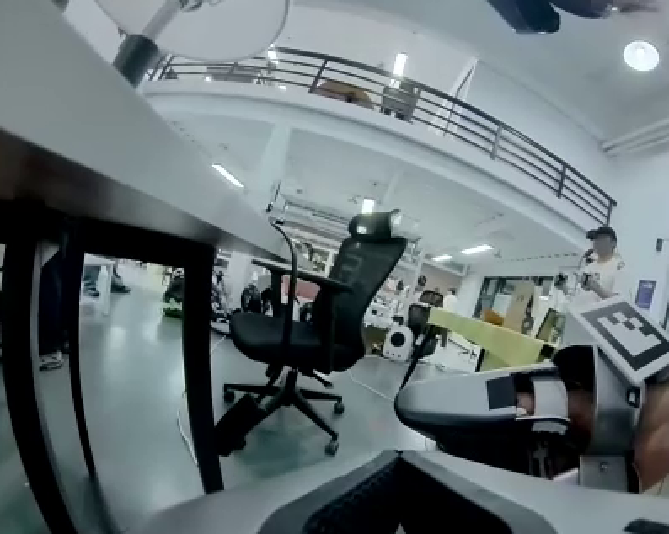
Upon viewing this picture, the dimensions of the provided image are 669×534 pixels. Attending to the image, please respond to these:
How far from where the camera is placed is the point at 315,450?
0.923 m

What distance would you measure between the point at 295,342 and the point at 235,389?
0.531 meters

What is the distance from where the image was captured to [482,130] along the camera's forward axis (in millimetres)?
3195

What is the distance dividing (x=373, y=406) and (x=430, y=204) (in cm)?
366.1

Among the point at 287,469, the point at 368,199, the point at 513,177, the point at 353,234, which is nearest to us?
the point at 287,469

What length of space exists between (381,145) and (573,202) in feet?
10.435

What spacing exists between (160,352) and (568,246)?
5129mm

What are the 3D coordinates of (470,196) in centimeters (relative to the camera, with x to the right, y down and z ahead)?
(179.6, -104.5, 319.6)

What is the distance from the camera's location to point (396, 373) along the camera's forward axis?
89.74 inches

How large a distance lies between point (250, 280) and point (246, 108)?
6.939 ft

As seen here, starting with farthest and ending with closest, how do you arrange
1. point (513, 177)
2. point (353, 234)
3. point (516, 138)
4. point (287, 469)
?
1. point (516, 138)
2. point (513, 177)
3. point (353, 234)
4. point (287, 469)

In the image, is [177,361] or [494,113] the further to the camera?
[494,113]

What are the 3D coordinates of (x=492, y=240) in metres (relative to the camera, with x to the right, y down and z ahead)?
(3.104, -0.671, 4.544)

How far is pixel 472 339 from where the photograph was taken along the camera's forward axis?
3.587 feet

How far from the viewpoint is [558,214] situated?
9.190 ft

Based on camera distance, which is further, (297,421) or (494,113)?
(494,113)

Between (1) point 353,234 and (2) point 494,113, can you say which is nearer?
(1) point 353,234

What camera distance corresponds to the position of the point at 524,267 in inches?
187.59

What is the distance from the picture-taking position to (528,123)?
3.217 meters

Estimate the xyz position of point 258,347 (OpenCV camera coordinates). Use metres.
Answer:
(-0.272, 0.271, 0.868)

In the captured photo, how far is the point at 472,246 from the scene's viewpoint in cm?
514.7

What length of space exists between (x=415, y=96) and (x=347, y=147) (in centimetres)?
119.5

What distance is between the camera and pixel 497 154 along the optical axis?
10.377 ft
